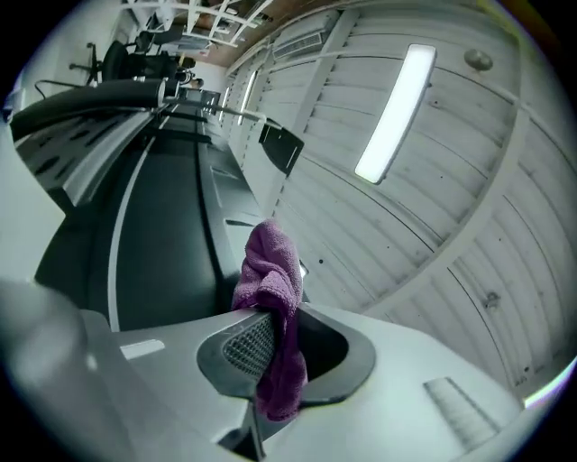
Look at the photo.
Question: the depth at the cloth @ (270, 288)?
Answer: approx. 10 cm

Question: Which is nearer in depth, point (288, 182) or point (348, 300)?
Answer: point (348, 300)

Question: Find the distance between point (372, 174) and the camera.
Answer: approx. 78 cm

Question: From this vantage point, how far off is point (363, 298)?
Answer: approx. 130 cm

